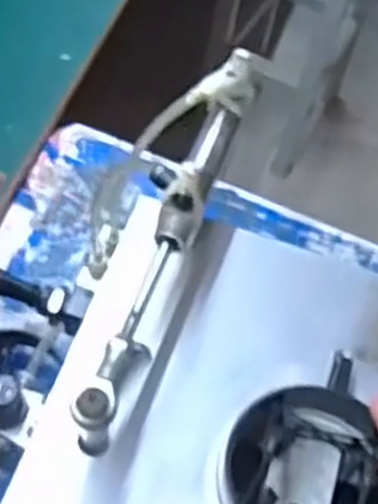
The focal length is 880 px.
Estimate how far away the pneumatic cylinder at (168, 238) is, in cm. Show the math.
Endpoints: (244, 48), (81, 450)
Physical size ≈ 23.3 cm
Size in pixels = √((244 - 81)² + (450 - 48)²) = 434 px
Depth = focal length × physical size / size in pixels = 880 × 23.3 / 434 = 47.2 cm
